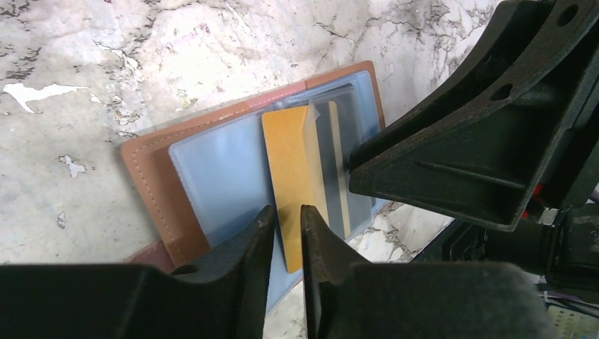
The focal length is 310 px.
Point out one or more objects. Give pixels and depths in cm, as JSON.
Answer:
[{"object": "yellow-gold card", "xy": [292, 167], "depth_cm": 16.1}]

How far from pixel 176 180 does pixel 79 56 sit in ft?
0.181

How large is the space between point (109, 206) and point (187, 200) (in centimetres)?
2.9

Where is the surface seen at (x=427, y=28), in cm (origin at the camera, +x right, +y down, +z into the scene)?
(10.9, -12.6, 26.3)

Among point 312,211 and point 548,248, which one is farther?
point 548,248

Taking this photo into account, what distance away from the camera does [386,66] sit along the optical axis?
0.226 meters

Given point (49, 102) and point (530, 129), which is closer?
point (49, 102)

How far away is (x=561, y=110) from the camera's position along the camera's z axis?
4.79 inches

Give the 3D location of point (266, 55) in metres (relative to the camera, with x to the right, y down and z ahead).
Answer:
(-0.018, -0.061, 0.157)

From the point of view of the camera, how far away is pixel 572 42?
111mm

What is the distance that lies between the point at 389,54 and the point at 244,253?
0.653ft

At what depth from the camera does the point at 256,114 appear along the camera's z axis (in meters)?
0.153

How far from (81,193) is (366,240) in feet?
0.576

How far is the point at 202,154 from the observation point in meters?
0.136

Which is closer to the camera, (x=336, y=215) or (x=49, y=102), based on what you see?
(x=49, y=102)

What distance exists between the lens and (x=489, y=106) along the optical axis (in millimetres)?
128

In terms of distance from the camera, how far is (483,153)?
5.64 inches

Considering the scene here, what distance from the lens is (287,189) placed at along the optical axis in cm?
16.1
